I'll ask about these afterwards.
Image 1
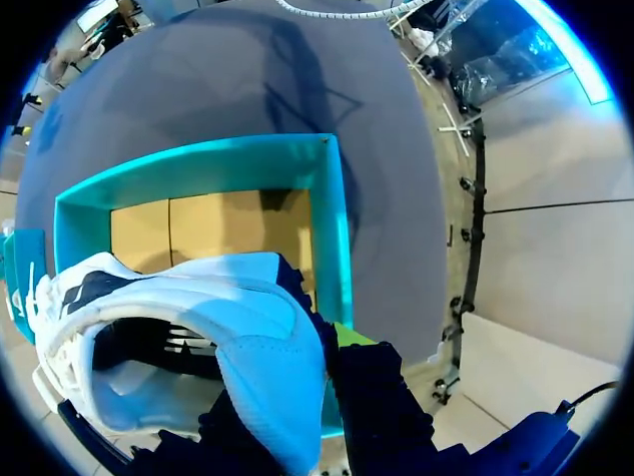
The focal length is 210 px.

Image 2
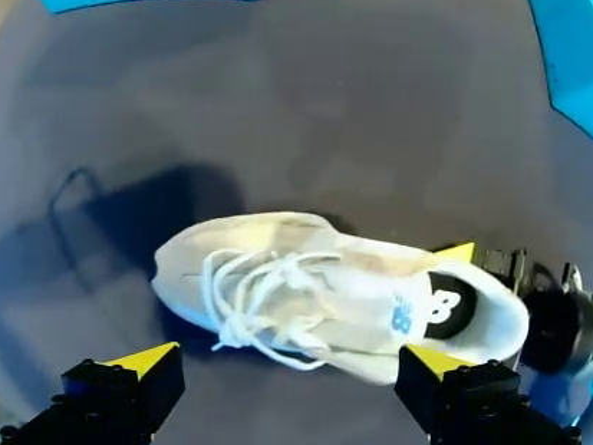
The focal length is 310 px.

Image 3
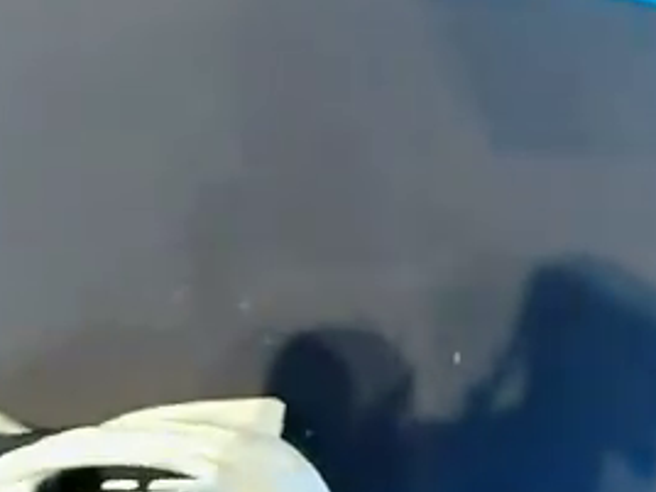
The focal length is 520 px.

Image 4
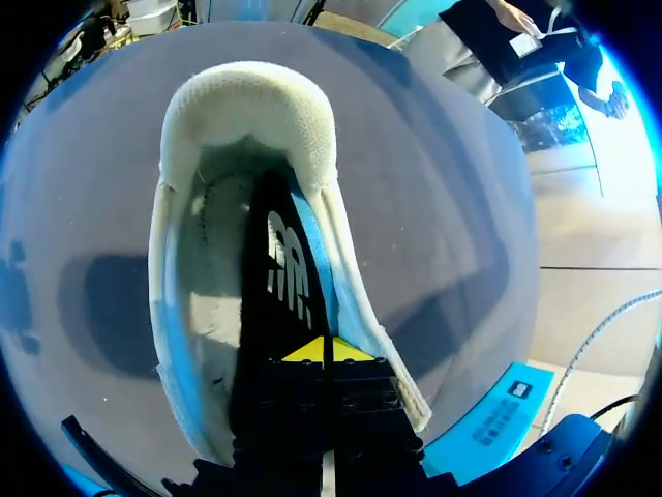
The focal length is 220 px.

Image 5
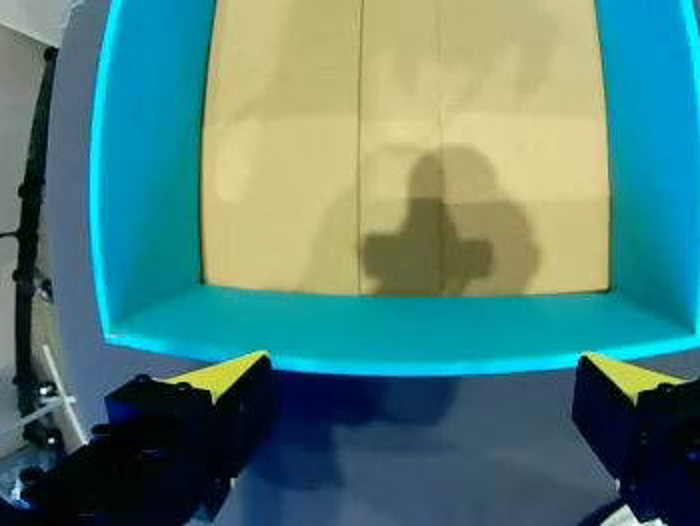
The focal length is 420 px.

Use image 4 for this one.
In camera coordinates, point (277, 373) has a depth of 7.2 cm.
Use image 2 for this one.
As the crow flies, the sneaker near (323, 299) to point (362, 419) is 18.4 cm.
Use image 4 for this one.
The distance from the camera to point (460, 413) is 26.6 cm.
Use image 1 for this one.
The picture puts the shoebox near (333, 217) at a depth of 16.7 cm.
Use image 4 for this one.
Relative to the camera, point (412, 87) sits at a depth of 22.1 cm.
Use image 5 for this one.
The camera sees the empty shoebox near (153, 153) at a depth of 28.8 cm.
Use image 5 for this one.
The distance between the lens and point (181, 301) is 31.6 cm.
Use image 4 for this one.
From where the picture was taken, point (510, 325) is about 32.9 cm away.
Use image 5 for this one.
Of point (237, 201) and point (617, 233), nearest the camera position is point (617, 233).
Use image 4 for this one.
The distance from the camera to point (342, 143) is 17.7 cm.
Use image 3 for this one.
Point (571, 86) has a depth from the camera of 29.1 cm.
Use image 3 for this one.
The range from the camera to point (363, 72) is 27.4 cm.
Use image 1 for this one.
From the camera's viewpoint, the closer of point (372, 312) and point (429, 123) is point (372, 312).
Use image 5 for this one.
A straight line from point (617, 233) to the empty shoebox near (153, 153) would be 37.2 cm long.
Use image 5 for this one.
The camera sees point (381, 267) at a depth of 34.4 cm.
